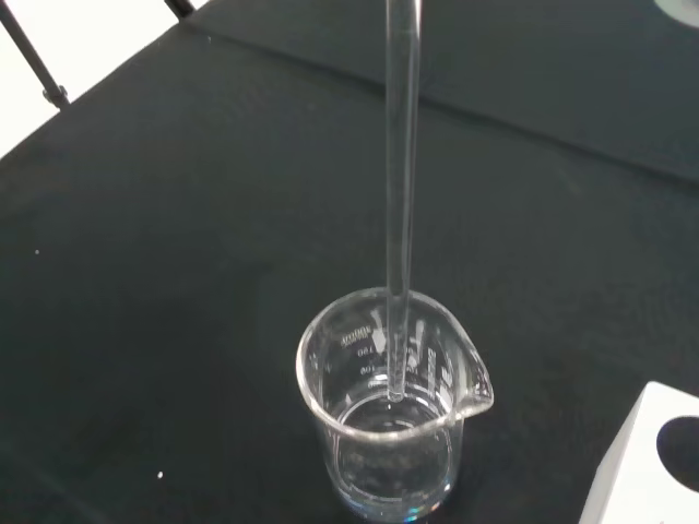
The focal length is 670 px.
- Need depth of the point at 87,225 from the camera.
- approx. 17.7 inches
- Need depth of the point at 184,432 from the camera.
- approx. 13.8 inches
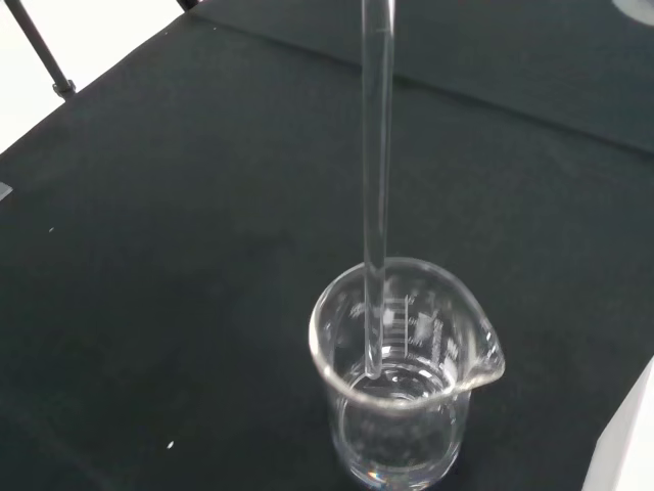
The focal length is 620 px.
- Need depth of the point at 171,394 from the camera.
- approx. 13.5 inches
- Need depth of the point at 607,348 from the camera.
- approx. 13.3 inches
